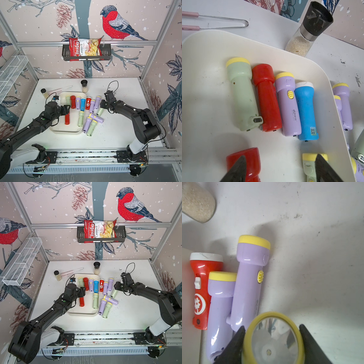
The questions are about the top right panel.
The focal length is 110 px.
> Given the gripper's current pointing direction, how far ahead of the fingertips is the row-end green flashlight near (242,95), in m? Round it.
0.11
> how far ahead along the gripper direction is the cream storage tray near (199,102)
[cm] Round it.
10
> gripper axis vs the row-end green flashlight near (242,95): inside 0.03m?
no
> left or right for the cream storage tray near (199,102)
left
